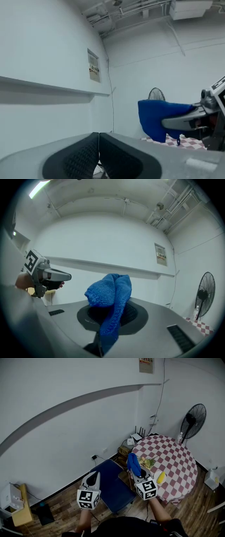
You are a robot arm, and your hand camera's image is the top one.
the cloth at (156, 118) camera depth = 226 millimetres
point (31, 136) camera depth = 570 millimetres
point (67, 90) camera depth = 991 millimetres
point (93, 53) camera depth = 1690 millimetres
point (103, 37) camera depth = 2307 millimetres
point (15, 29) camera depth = 389 millimetres
